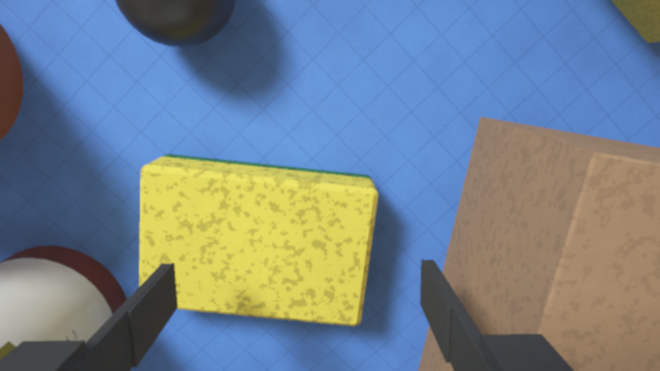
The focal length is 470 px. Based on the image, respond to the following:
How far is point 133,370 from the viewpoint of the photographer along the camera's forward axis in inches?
9.04

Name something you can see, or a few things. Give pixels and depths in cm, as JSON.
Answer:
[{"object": "box", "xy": [559, 245], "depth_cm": 12.3}, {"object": "sponge", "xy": [259, 237], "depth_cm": 18.5}]

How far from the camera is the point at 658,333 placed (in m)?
0.126

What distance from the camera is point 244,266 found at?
187 mm

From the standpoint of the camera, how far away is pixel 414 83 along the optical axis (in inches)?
7.77

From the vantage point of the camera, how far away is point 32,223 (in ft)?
0.694

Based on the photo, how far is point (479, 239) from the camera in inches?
7.03

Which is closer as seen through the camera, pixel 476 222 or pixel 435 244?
pixel 476 222

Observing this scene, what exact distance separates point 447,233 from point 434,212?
0.45 inches

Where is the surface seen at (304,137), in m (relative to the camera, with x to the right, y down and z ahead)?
(-0.011, -0.021, 0.203)

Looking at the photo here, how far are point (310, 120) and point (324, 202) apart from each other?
1.58 inches

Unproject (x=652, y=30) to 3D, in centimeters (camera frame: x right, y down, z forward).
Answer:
(12.5, -6.0, 18.2)

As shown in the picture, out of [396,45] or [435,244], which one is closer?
[396,45]

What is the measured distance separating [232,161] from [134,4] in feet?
0.237

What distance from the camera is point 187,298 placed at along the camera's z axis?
19.1cm

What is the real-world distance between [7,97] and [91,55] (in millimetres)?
36

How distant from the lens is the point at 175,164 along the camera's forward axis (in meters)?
0.185
